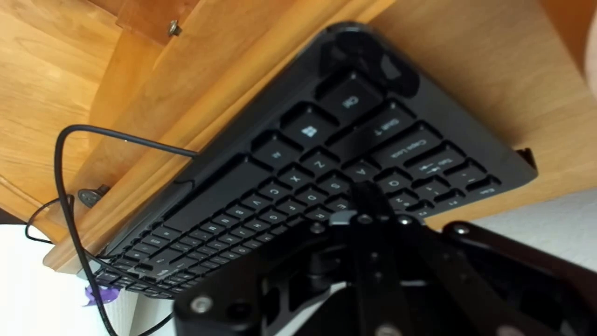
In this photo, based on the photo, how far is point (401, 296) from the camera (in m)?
0.080

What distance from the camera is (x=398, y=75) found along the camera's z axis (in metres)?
0.122

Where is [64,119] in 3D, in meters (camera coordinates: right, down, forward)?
(-0.327, -0.070, 0.473)

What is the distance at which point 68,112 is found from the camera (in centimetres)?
48.0

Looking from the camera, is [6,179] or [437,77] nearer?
[437,77]

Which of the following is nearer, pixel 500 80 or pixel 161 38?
pixel 500 80

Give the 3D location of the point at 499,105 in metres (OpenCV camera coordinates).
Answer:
(0.093, -0.030, 0.160)

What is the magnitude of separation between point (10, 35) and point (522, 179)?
2.015 feet

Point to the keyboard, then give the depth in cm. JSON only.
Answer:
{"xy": [259, 175], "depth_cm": 17.9}

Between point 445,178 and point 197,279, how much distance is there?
0.923 ft

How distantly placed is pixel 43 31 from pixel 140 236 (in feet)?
1.372

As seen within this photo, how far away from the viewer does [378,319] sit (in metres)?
0.072

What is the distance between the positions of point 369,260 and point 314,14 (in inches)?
3.61

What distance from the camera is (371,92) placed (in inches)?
4.92

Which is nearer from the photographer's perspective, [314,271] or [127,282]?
[314,271]

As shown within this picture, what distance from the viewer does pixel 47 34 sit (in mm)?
500

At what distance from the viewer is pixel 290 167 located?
0.569 feet

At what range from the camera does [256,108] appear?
144 mm
